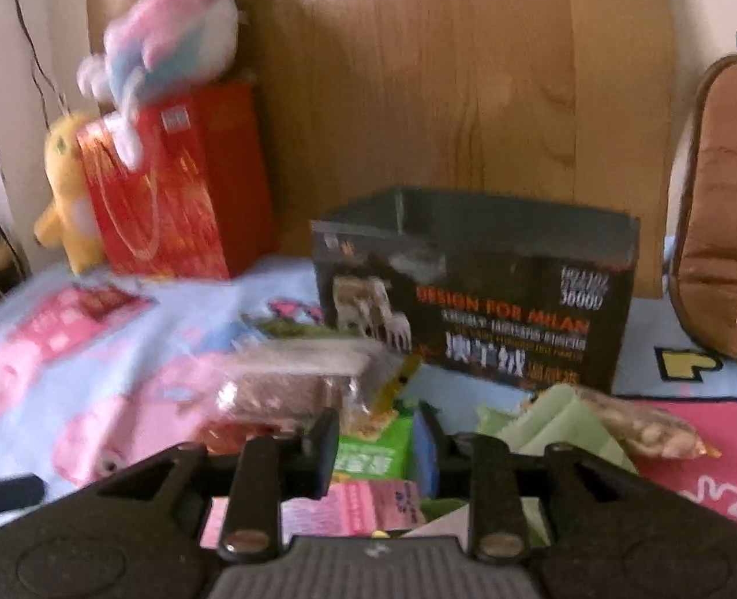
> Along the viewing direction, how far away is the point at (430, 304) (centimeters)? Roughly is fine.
24 centimeters
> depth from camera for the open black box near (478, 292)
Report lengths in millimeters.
224 millimeters
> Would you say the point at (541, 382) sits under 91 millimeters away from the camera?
nope
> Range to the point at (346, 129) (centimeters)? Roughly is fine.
41 centimeters
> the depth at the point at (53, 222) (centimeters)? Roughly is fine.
46 centimeters
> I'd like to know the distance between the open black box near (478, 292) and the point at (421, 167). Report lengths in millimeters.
218 millimeters
